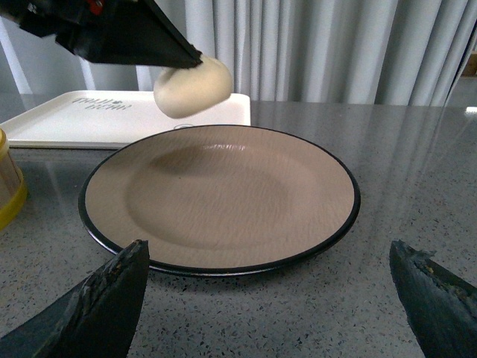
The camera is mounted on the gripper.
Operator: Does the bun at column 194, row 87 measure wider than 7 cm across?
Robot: no
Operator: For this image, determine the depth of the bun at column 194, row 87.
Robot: Roughly 0.227 m from the viewpoint.
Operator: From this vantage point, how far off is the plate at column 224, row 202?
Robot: Estimated at 0.267 m.
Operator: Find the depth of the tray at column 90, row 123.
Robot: Maybe 0.495 m.
